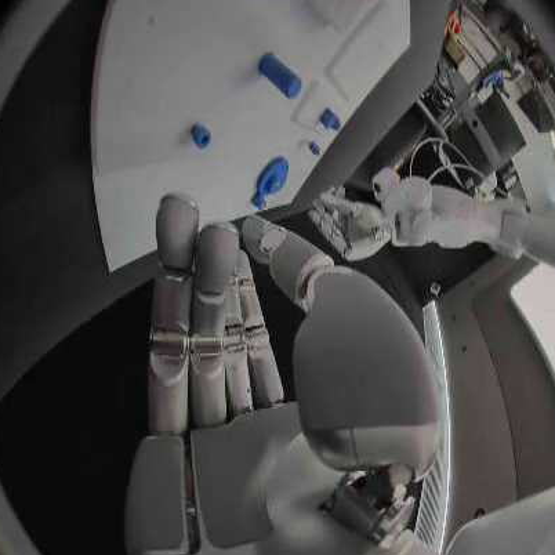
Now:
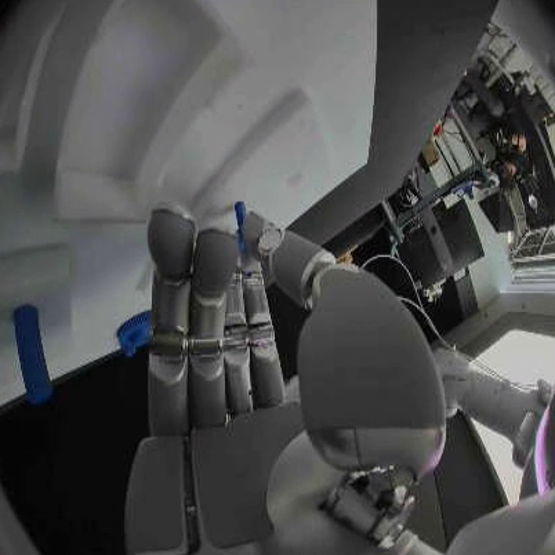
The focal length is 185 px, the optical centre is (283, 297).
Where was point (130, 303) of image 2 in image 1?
[282, 135]
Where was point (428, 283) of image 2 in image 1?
[479, 177]
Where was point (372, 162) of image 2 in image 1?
[412, 47]
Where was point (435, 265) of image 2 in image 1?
[482, 157]
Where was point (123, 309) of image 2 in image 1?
[276, 142]
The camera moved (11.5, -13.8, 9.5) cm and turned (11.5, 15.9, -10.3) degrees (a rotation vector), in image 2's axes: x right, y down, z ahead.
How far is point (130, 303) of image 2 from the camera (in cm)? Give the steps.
Same point in image 1: (282, 135)
Lens distortion: too large to triangulate
Depth by eye ≈ 14.6 cm
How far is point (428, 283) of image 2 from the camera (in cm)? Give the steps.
Same point in image 1: (479, 177)
Lens distortion: too large to triangulate
Depth by eye ≈ 96.8 cm
